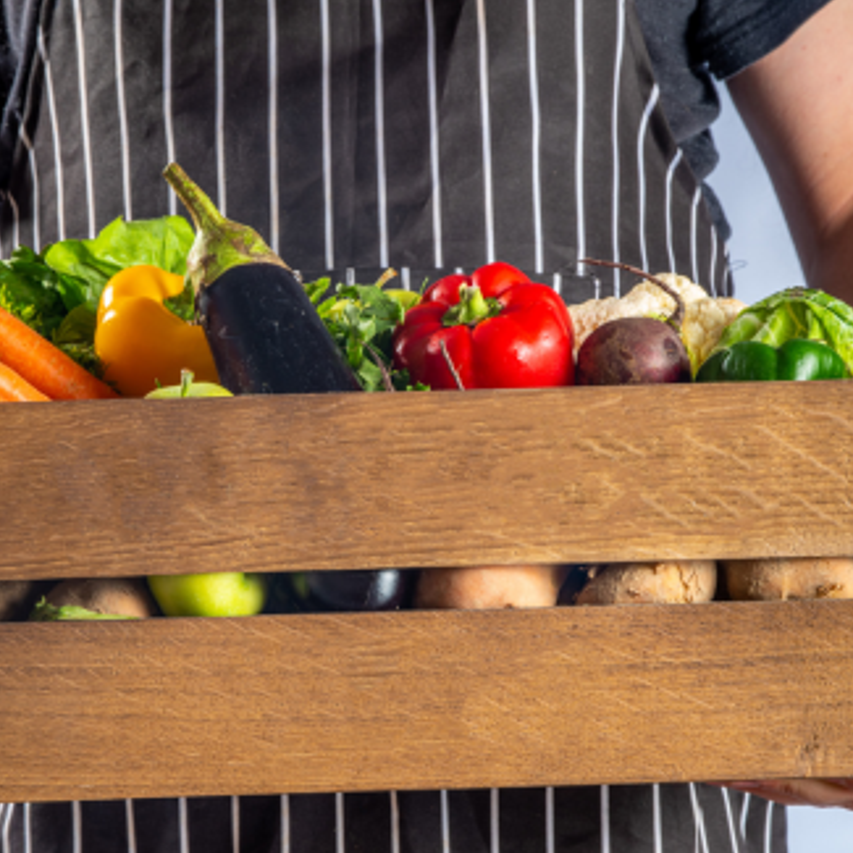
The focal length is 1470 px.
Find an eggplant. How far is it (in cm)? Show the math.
Position in the image: (274, 358)
Opposite edges: (174, 164), (374, 604)
Apparent size = sqrt((374 - 174)^2 + (604 - 164)^2) = 483 px
Actual size: about 20.9 cm
Distance from the camera = focal length * actual size / apparent size = 1470 * 20.9 / 483 = 63.6 cm
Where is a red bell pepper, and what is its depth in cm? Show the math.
Position in the image: (486, 334)
Opposite edges: (395, 337), (570, 332)
Apparent size = sqrt((570 - 395)^2 + (337 - 332)^2) = 175 px
Actual size: about 8.0 cm
Distance from the camera = focal length * actual size / apparent size = 1470 * 8.0 / 175 = 67.2 cm
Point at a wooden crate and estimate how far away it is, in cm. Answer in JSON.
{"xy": [400, 657], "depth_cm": 59.3}
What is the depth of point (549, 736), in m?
0.597
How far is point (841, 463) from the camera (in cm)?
59.2
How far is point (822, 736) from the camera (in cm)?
60.2
